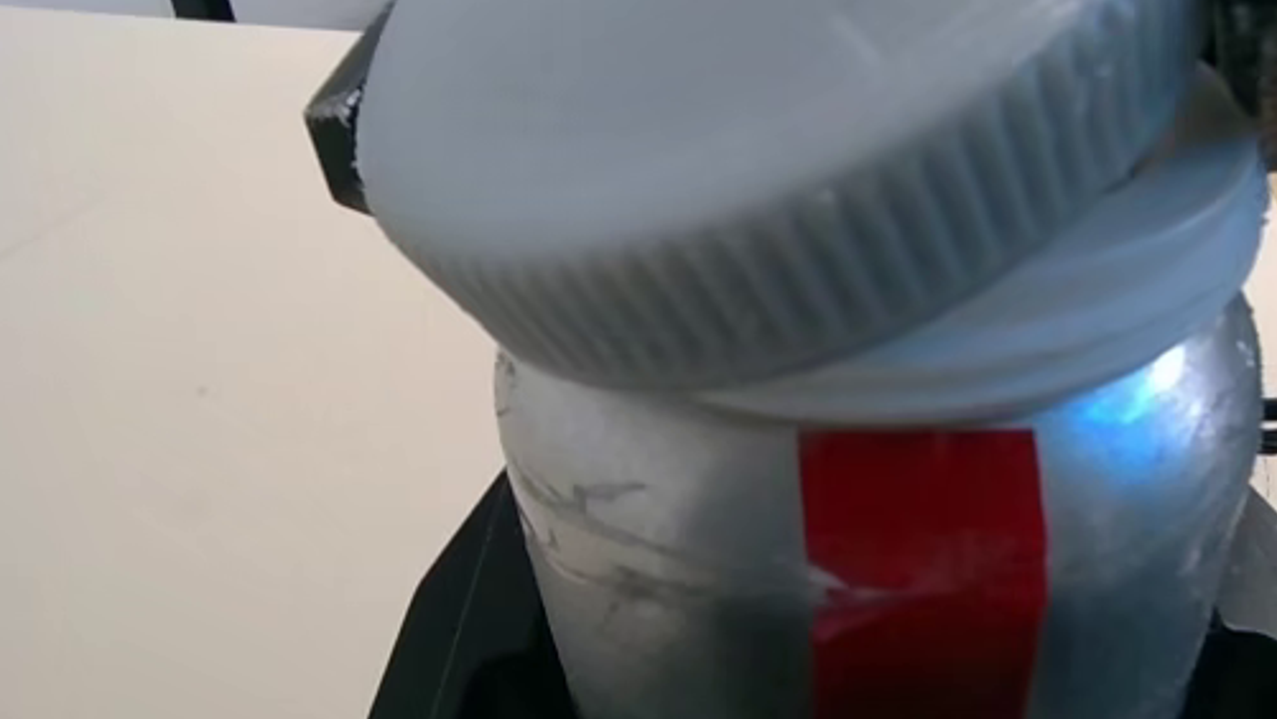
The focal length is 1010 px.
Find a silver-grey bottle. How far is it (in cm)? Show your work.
Pixel: (895, 493)
Endpoints: (432, 279), (1242, 279)
Span in pixels = 1242 − 432 = 810 px
Actual span ≈ 5.2 cm
Distance = focal length × actual span ÷ span in pixels = 1010 × 5.2 ÷ 810 = 6.5 cm
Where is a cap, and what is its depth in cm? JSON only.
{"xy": [793, 29], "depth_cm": 5.7}
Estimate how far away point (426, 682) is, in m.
0.08
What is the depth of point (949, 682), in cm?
6.5
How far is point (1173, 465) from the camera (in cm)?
6.6
